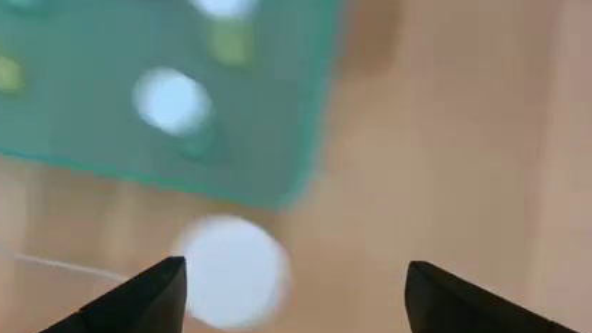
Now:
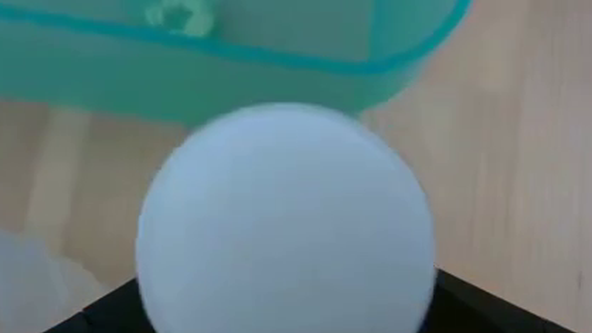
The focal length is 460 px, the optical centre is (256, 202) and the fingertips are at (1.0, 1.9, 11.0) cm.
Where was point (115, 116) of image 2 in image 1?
[160, 189]
